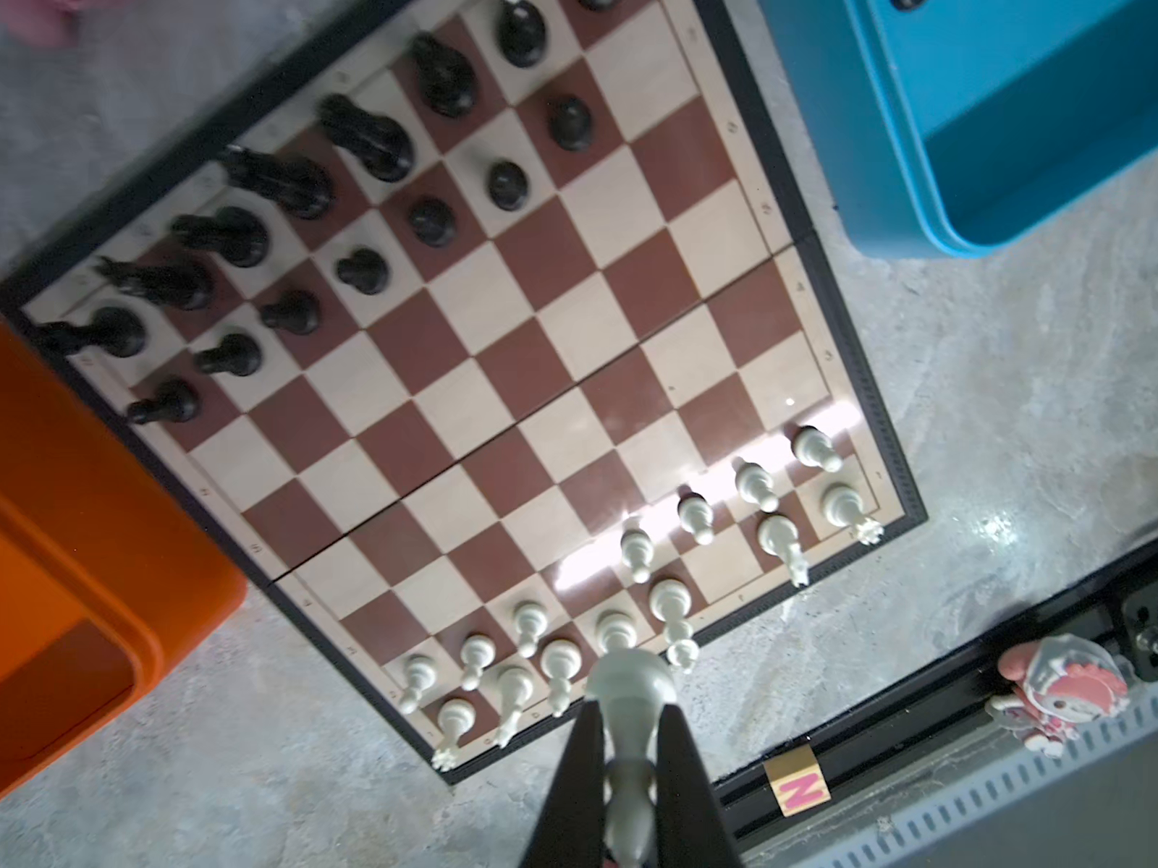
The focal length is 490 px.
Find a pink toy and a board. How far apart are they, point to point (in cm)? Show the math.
Pink toy: pixel (1070, 685), depth ≈ 25.1 cm
Board: pixel (500, 411), depth ≈ 20.9 cm
Offset across the image ≈ 31.1 cm
Depth offset = 25.1 − 20.9 = 4.2 cm
Distance = √(offset across the image² + depth offset²) = √(31.1² + 4.2²) = 31.4 cm
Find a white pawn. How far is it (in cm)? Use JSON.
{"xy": [563, 661], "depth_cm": 23.8}
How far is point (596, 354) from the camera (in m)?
0.205
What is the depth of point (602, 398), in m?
0.210
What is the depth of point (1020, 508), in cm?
25.9
